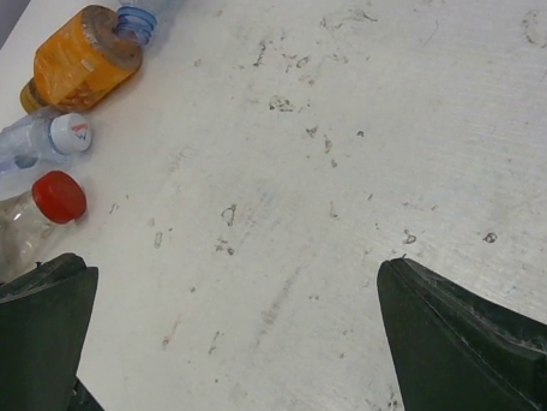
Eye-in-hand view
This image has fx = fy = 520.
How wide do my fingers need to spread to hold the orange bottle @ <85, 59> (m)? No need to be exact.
0.06 m

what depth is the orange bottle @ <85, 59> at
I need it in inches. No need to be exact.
16 in

